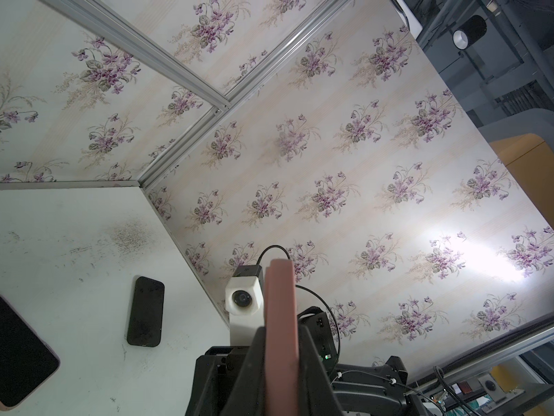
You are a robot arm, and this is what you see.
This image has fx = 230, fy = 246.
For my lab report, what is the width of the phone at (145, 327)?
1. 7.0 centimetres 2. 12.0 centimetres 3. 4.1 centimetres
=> 1
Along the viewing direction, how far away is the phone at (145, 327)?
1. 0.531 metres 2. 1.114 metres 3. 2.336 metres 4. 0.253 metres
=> 1
